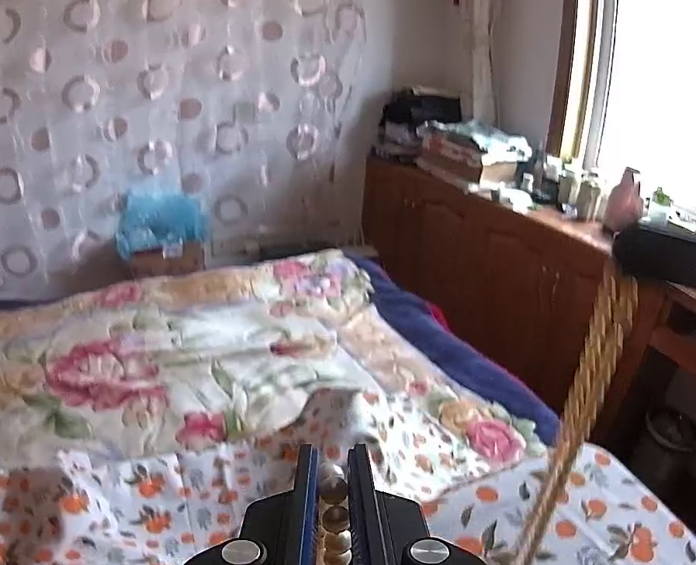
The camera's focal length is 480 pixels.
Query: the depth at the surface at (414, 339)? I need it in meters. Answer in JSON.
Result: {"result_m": 1.179}
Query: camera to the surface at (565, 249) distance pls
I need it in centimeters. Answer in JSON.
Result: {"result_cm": 138.8}
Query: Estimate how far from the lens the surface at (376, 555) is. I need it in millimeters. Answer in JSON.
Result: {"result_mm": 74}
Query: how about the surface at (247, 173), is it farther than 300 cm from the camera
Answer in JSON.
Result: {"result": false}
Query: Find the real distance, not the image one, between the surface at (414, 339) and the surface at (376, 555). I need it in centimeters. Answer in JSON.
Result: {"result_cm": 112.0}
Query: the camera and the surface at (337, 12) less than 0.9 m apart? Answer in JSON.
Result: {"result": false}
